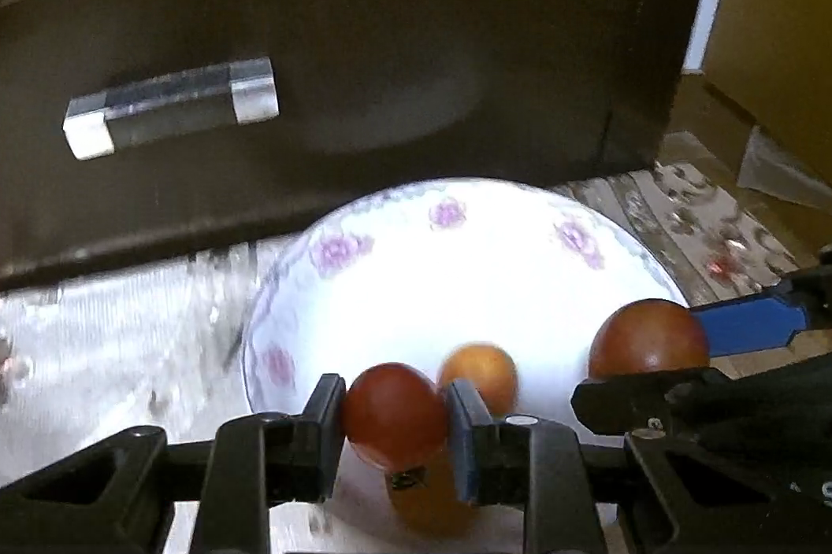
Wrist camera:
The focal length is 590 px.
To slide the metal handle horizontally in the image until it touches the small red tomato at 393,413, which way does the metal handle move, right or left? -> right
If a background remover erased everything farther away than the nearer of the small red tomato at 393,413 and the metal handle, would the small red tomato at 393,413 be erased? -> no
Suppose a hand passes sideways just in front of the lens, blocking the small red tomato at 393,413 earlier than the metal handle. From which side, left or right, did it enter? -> right
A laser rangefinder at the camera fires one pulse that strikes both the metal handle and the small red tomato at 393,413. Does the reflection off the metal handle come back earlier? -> no
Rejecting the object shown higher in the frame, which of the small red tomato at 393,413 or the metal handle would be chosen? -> the small red tomato
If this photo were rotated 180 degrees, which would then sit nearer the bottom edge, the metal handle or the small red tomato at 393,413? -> the metal handle
